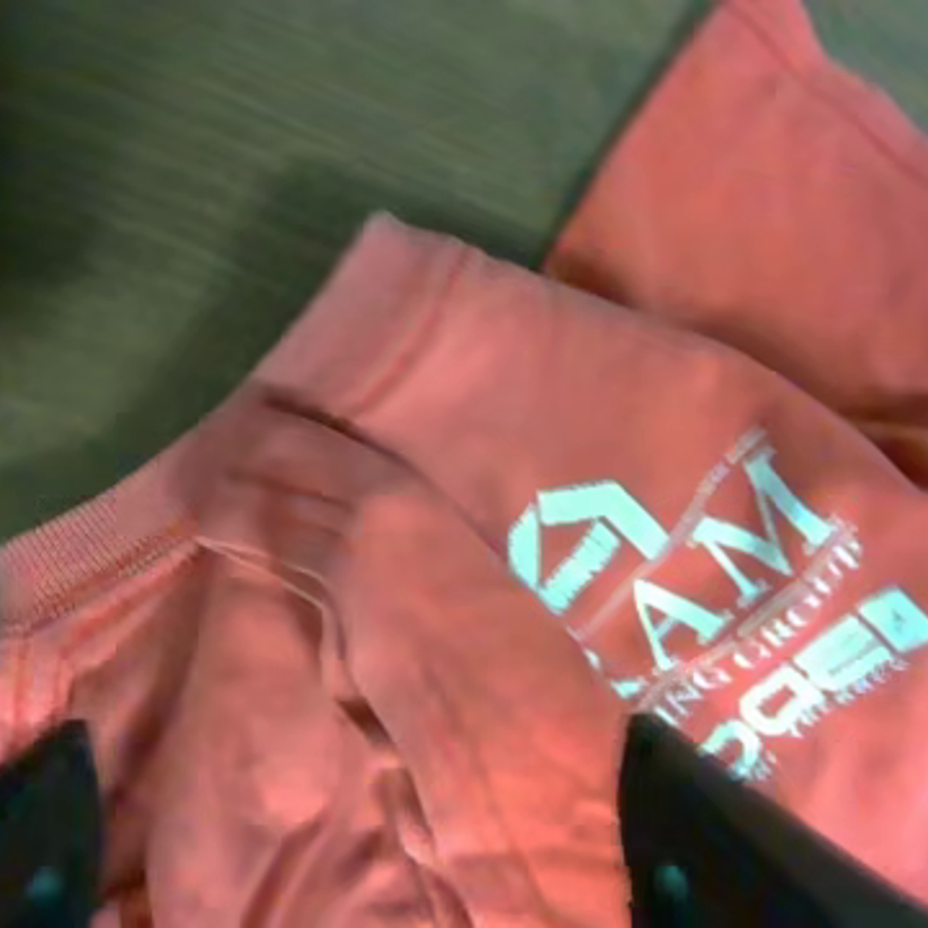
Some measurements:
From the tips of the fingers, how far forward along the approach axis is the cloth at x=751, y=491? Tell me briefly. 0.096 m or so.
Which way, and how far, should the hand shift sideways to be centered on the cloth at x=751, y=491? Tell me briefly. About 0.088 m to the right, I think.
